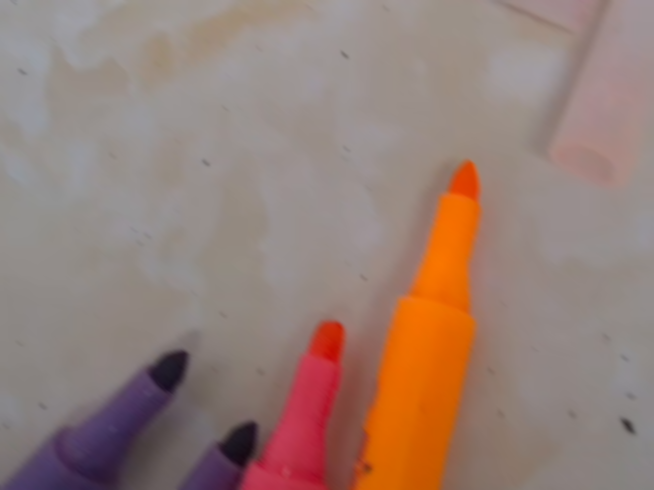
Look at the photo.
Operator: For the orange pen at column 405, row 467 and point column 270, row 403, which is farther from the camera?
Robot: Point column 270, row 403
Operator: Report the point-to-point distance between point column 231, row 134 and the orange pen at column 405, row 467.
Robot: 79 mm
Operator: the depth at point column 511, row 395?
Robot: 110 mm
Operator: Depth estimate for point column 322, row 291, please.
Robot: 128 mm
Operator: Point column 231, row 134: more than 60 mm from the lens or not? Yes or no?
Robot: Yes
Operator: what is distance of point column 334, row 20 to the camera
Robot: 145 mm
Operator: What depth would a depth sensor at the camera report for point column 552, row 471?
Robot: 104 mm
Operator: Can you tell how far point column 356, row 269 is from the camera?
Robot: 127 mm
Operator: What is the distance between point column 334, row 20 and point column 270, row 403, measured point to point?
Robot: 79 mm
